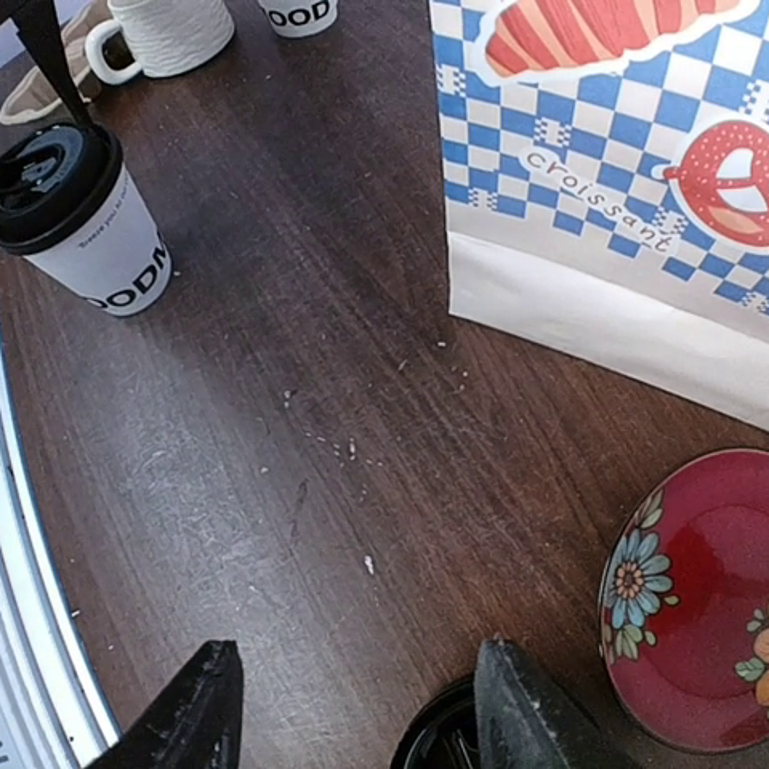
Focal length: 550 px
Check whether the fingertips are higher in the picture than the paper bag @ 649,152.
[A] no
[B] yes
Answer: A
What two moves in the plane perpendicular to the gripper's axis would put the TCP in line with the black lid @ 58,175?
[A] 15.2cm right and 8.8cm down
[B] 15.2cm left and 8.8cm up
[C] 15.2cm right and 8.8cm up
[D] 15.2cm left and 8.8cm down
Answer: B
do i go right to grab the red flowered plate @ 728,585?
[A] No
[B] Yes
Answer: B
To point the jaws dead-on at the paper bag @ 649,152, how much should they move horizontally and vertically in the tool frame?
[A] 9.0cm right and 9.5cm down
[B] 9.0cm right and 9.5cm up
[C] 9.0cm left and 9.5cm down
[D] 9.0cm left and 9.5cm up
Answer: B
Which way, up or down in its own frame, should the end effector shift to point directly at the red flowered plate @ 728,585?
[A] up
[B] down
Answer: B
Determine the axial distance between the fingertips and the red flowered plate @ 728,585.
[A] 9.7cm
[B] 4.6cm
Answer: A
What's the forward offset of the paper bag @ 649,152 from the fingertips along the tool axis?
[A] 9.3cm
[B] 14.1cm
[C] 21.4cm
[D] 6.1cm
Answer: A
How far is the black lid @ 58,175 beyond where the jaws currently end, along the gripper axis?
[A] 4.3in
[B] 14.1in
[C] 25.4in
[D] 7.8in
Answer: D
